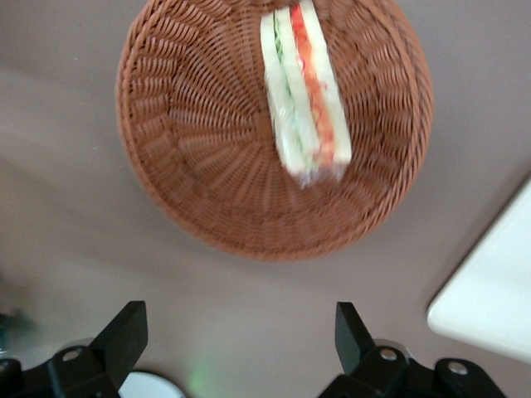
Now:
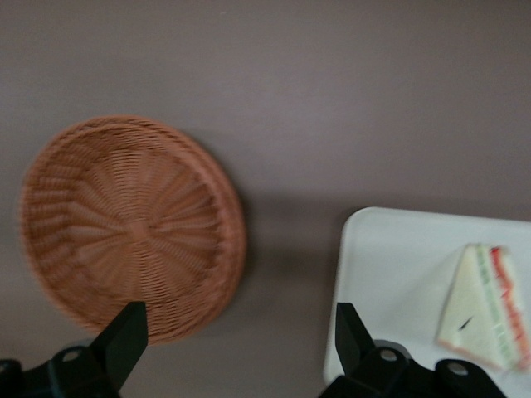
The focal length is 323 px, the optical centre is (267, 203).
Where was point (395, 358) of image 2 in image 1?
on the gripper
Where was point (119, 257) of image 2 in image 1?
[234, 157]
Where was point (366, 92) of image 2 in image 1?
out of view
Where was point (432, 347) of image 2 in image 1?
out of view
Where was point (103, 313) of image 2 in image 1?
[210, 219]
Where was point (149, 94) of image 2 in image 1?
out of view
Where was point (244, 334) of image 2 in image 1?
[358, 256]
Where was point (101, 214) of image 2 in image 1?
[218, 99]
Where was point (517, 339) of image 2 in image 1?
out of view
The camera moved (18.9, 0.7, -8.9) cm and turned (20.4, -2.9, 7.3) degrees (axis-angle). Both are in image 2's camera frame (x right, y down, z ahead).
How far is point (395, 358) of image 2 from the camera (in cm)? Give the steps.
In image 1: it moves with the camera, so can't triangulate
Estimated depth ≈ 10.1 cm
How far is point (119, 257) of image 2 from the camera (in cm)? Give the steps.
In image 1: (234, 157)
Lens distortion: small
Without the rotation = (234, 157) rotated by (-20.4, 2.9, -7.3) degrees = (252, 277)
Disparity in x = 252 − 119 = 133 px
Pixels from centre = 252 − 267 = -15 px
Depth = (focal length × move right − pixels from centre × move ahead) / disparity = (323 × 18.9 − (-15) × (-8.9)) / 133 = (6104.7 − 133.5) / 133 = 5971.2 / 133 = 44.9 cm
